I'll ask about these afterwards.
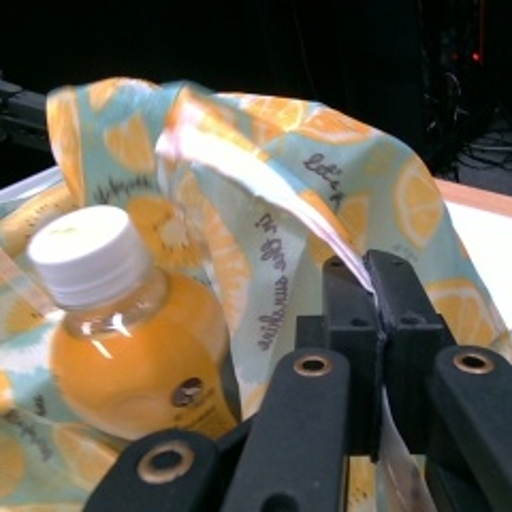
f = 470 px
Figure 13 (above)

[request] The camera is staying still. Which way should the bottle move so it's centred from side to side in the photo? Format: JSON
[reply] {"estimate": "right"}
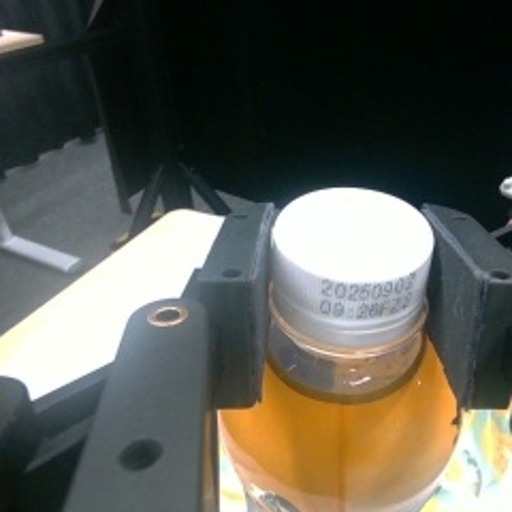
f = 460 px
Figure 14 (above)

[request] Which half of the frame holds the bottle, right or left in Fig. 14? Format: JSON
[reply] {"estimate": "right"}
